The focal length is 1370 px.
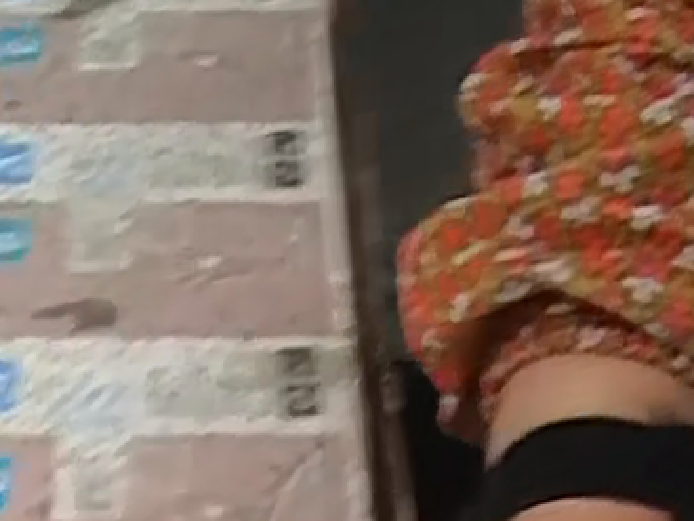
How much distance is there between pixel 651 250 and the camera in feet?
1.133

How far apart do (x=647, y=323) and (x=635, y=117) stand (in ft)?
0.194

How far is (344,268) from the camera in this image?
49.5 cm

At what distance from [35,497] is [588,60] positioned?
0.706 feet

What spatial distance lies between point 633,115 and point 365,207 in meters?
0.175

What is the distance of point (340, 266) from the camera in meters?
0.495

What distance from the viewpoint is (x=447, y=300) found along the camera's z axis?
0.359 meters

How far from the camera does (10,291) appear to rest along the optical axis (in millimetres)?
470

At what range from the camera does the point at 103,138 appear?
50.5cm

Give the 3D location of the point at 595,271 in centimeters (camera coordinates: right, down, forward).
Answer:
(5.7, 0.3, 33.3)

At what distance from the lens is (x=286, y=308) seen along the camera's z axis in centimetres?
48.1

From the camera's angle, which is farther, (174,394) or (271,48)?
(271,48)

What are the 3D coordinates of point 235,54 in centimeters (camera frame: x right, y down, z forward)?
(-4.4, -8.1, 53.4)

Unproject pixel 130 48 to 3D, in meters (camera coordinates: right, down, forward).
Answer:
(-0.085, -0.083, 0.531)

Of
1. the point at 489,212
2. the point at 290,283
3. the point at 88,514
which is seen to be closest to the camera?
the point at 489,212

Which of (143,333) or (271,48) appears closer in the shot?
(143,333)

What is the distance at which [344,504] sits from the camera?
443mm

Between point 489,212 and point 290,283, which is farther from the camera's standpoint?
point 290,283

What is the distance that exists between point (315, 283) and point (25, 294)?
0.103 meters

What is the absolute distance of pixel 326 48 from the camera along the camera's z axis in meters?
0.525

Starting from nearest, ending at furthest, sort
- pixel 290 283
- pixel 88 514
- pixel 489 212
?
pixel 489 212, pixel 88 514, pixel 290 283

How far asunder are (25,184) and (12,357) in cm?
7.1

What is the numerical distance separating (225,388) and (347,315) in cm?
5.2
